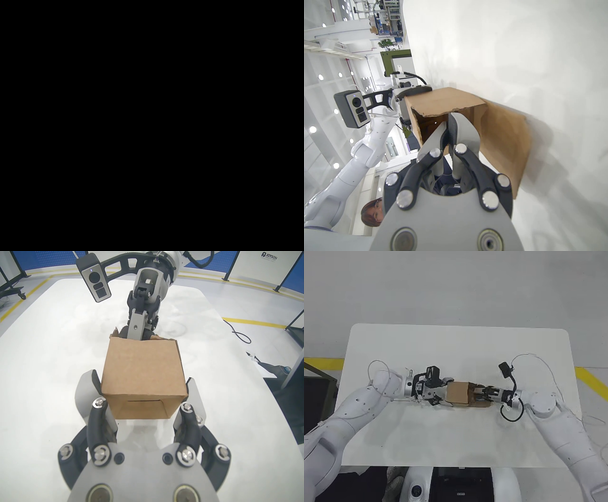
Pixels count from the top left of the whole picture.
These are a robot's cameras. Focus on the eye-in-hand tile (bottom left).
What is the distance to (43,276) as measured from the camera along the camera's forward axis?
6.960 ft

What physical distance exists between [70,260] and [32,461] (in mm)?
3443

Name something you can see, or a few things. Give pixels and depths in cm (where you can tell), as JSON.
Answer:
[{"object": "black cable", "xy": [240, 335]}, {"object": "carton", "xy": [142, 369], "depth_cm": 11.0}]

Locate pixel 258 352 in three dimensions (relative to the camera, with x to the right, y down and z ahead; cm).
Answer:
(123.6, -28.9, 116.8)

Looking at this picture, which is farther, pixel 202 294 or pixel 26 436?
pixel 202 294

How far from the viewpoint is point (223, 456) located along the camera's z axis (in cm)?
6.5

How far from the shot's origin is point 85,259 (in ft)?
0.509

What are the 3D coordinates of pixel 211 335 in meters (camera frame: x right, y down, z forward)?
(0.175, -0.111, 0.292)

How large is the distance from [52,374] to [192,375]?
0.825ft

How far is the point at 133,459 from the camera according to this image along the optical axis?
57mm

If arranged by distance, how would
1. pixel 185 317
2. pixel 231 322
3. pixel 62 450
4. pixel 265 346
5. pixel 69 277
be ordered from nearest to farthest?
pixel 62 450
pixel 185 317
pixel 265 346
pixel 231 322
pixel 69 277

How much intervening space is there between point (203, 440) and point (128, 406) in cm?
7.2

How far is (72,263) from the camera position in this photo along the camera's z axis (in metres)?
2.111

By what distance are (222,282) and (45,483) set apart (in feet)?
11.595

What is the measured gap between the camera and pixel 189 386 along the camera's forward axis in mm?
104

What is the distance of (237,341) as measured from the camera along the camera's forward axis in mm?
291

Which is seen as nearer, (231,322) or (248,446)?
(248,446)

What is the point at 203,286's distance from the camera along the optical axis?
2.071 metres
